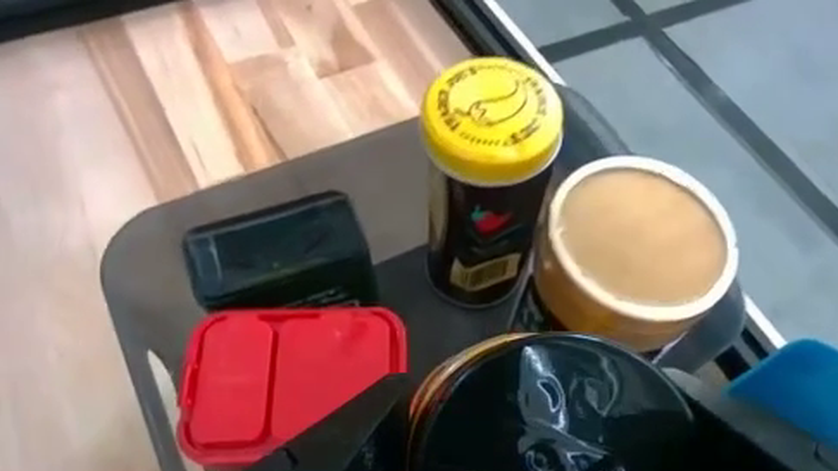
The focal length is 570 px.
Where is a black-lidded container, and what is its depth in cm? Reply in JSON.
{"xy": [278, 251], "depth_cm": 18.6}
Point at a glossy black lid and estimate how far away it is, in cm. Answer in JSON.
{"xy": [554, 452], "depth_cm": 8.4}
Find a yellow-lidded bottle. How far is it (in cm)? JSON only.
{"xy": [490, 159], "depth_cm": 18.3}
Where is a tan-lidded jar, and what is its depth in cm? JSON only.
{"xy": [635, 251], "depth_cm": 16.6}
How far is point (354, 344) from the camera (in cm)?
17.4
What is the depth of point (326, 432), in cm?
7.9
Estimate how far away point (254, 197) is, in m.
0.205
